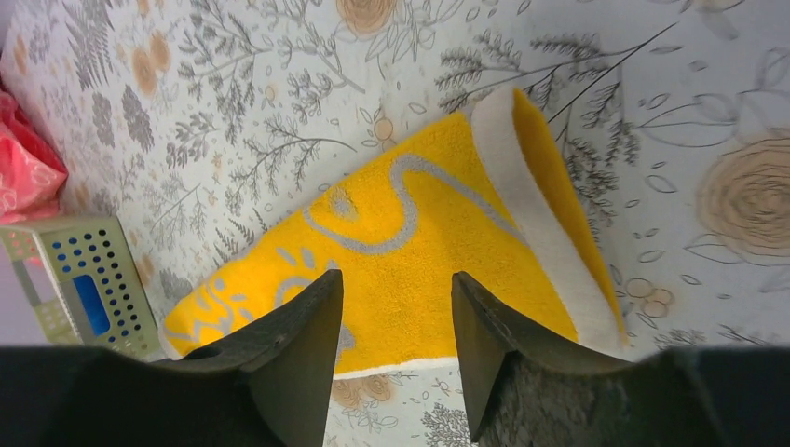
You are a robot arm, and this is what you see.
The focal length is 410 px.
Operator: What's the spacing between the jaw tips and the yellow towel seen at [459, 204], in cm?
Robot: 4.6 centimetres
